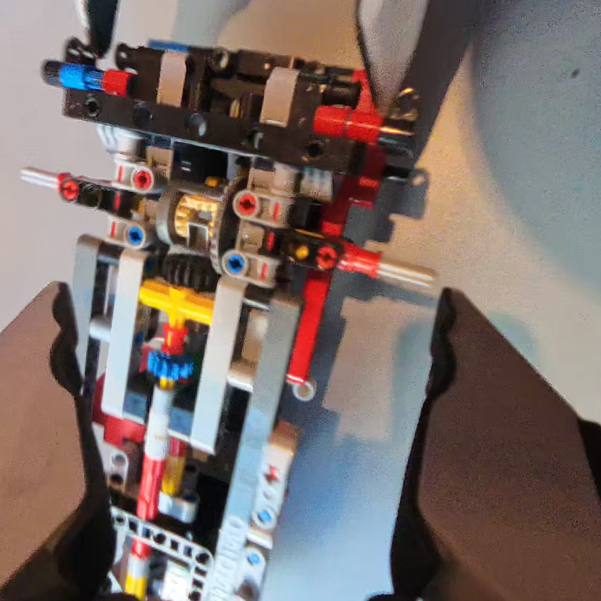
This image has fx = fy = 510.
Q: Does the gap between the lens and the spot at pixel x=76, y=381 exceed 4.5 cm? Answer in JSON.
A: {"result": true}
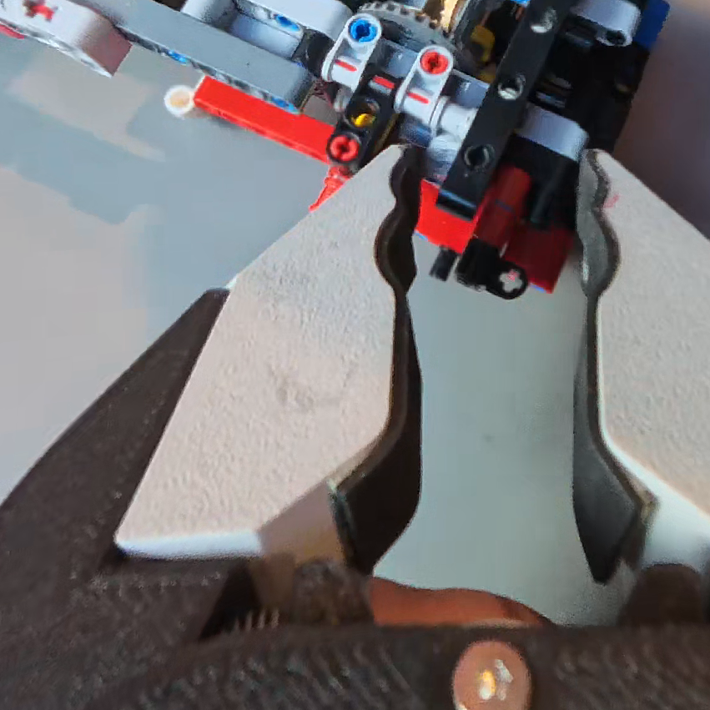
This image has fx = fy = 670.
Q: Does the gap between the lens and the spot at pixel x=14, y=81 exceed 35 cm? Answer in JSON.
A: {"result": false}
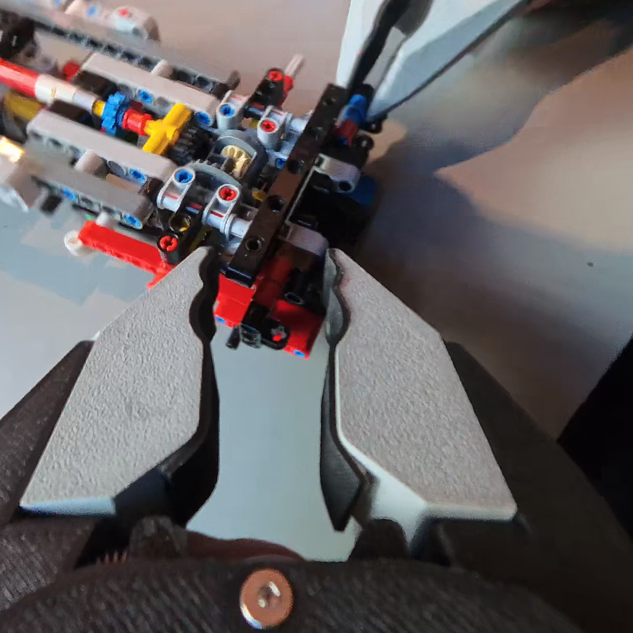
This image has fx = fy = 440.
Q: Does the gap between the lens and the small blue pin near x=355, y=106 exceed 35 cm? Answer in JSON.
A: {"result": false}
